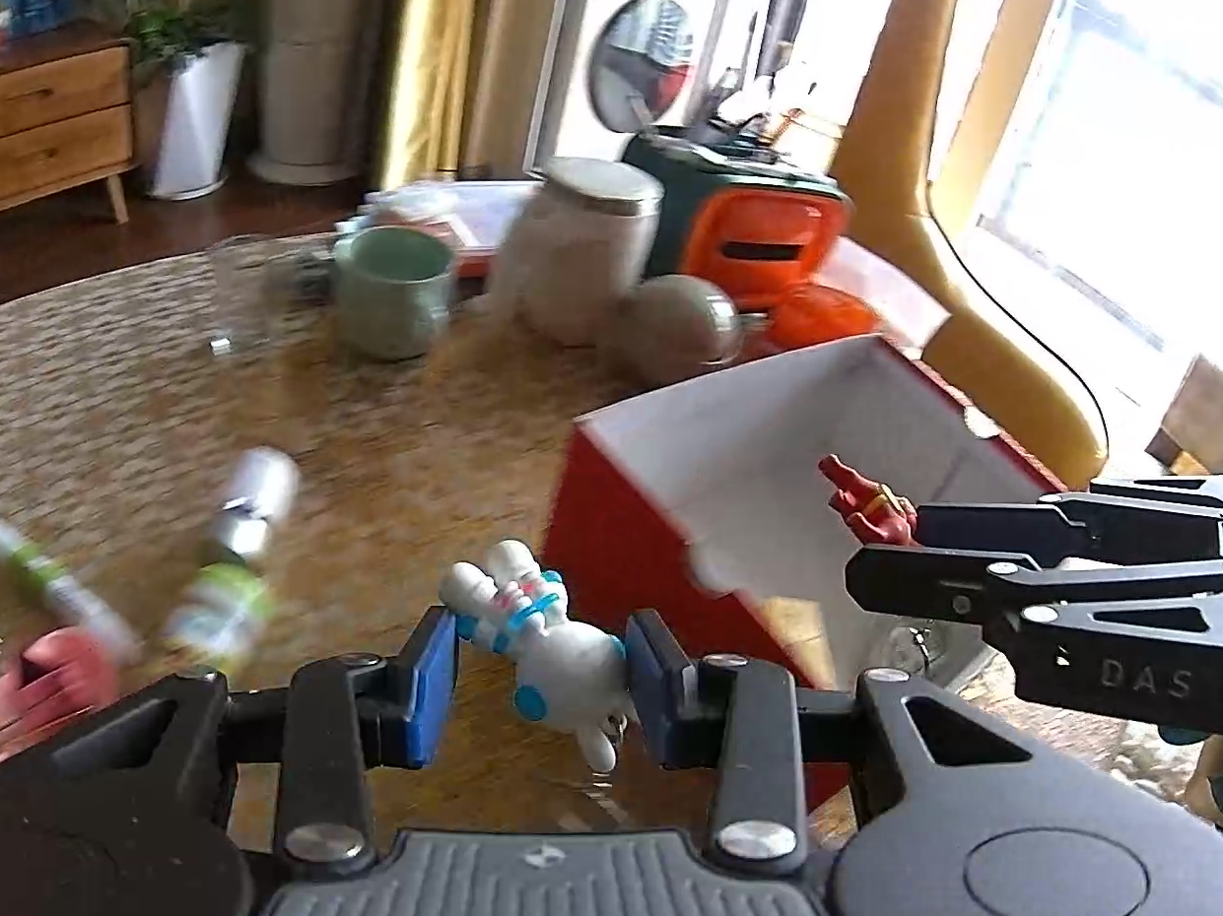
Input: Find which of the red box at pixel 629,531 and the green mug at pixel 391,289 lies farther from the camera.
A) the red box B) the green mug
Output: B
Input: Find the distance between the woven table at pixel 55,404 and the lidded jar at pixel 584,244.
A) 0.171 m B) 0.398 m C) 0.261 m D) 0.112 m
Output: B
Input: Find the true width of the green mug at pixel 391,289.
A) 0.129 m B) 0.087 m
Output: B
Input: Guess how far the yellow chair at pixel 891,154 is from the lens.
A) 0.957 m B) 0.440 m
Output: A
